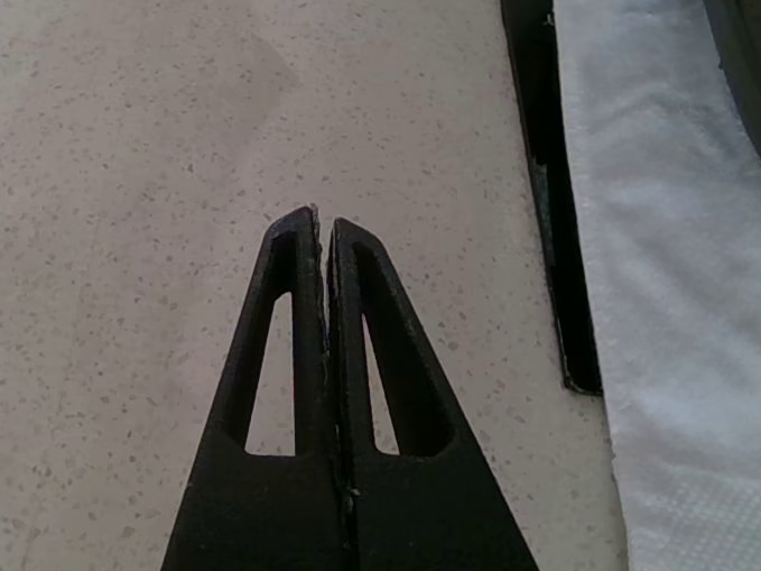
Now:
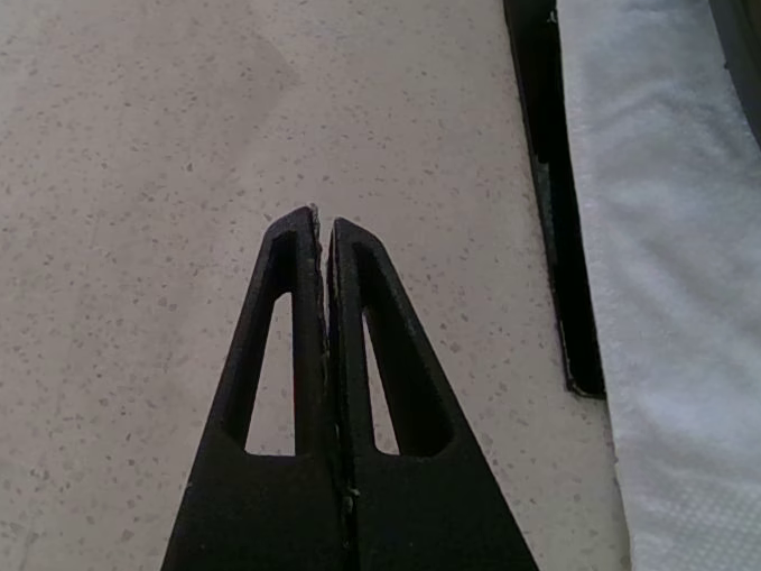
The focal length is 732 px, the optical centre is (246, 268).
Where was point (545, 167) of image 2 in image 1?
[542, 169]
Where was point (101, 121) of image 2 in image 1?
[102, 122]
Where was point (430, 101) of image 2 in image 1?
[428, 102]
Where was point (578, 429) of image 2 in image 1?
[576, 425]
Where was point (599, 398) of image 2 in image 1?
[596, 395]
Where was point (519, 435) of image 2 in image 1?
[517, 432]
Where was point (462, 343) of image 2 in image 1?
[460, 341]
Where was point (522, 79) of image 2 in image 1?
[519, 80]
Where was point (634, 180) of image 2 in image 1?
[630, 179]
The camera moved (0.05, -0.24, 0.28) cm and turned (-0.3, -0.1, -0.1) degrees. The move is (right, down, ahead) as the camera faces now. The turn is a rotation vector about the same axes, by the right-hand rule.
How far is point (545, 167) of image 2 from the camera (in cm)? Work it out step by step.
Same point in image 1: (542, 169)
Lens distortion: small
Without the rotation = (542, 169) rotated by (0.3, 0.1, 0.1) degrees = (544, 166)
Parallax in x = 544 - 545 = -1 px, too small to triangulate
Depth: about 35.7 cm
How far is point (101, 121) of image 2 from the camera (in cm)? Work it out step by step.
Same point in image 1: (102, 122)
Lens distortion: small
Without the rotation = (102, 122) rotated by (0.3, 0.1, 0.1) degrees = (103, 118)
Parallax in y = 118 - 121 = -3 px, too small to triangulate
Depth: about 35.2 cm
